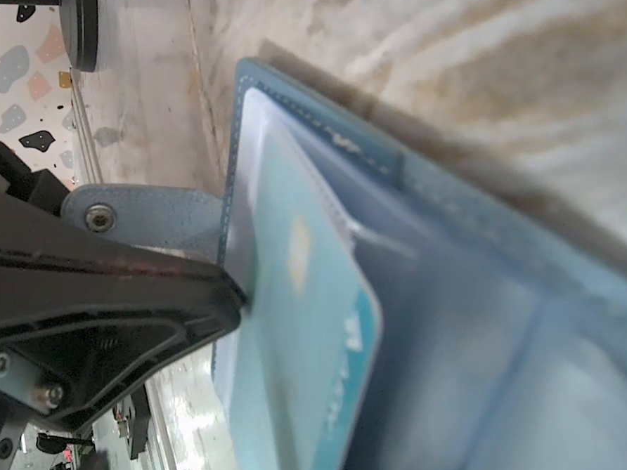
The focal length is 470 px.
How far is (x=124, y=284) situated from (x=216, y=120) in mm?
60

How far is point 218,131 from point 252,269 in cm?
5.2

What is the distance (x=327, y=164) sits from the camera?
0.280 feet

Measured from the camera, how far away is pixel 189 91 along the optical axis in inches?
6.28

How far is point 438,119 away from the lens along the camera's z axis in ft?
0.238

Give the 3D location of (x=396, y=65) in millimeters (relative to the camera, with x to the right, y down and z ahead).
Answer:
(12, -25, 78)

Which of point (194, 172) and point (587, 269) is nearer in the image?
point (587, 269)

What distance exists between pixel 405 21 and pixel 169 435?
0.764 feet

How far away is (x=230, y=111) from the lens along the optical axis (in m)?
0.133

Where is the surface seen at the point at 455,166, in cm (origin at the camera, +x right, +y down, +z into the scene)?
(1.9, -0.9, 7.2)

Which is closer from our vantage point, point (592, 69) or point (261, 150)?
point (592, 69)

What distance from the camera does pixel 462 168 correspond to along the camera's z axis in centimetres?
7.0

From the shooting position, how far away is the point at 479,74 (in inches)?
2.62

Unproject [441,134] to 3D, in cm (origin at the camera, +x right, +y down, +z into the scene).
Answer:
(1.7, -1.4, 7.3)

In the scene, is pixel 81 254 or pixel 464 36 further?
pixel 81 254

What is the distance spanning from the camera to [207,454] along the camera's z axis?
0.622 ft

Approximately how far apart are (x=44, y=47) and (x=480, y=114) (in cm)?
56.4

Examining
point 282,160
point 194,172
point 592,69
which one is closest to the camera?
point 592,69

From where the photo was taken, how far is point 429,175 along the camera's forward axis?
7.3 centimetres

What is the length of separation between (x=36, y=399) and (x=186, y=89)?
107 mm

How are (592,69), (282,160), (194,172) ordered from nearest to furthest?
(592,69)
(282,160)
(194,172)

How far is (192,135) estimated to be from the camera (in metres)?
0.163

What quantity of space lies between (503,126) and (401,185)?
1.7 cm
